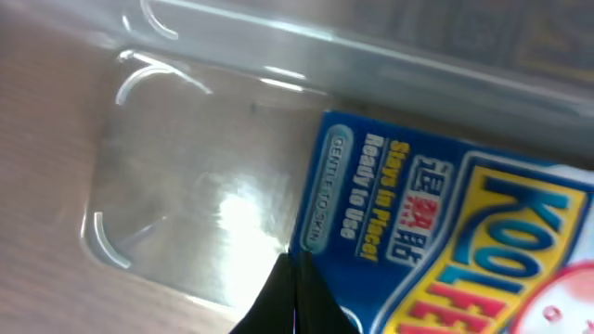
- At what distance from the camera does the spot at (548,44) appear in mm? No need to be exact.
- Close to 119 mm.
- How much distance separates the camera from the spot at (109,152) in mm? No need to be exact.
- Around 144 mm.
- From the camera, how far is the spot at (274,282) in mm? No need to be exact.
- The depth is 72 mm.
